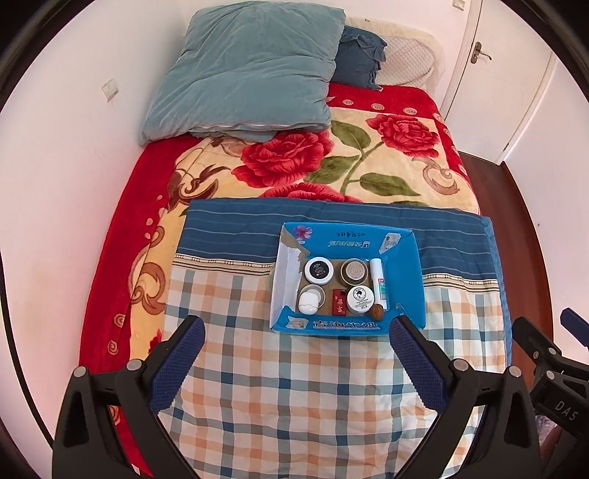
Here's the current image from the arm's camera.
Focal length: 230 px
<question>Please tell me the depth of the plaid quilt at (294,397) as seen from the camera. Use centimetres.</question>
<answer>46.1 centimetres</answer>
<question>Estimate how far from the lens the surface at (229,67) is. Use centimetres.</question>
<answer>72.5 centimetres</answer>
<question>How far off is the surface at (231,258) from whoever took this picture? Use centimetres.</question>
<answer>61.4 centimetres</answer>
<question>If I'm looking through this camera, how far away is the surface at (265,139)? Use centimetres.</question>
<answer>83.8 centimetres</answer>
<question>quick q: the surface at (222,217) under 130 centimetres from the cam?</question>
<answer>yes</answer>
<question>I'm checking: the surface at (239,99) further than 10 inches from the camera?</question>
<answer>yes</answer>
